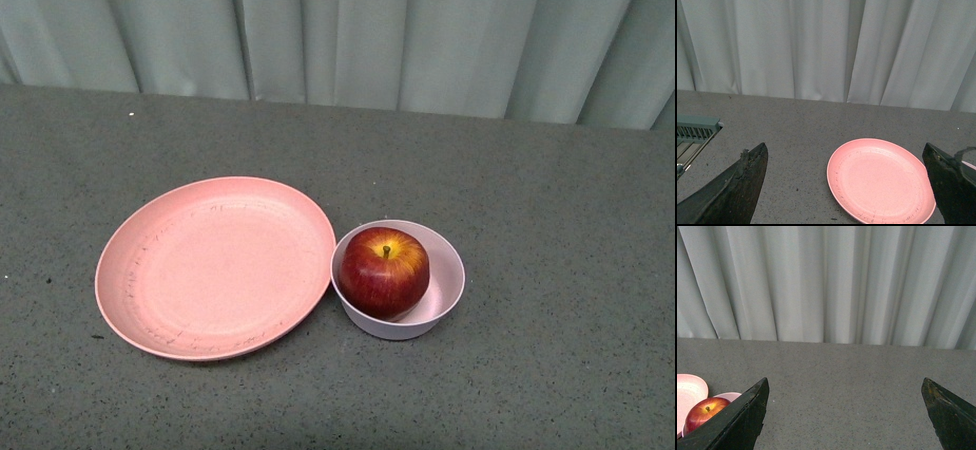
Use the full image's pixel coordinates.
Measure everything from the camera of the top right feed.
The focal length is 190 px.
estimated depth of the surface at (914, 211)	35.8 centimeters
estimated depth of the plate located at (878, 180)	41.5 centimeters
estimated depth of the surface at (730, 127)	55.9 centimeters
estimated depth of the surface at (878, 91)	68.8 centimeters
estimated depth of the surface at (893, 191)	39.3 centimeters
estimated depth of the surface at (909, 11)	53.1 centimeters
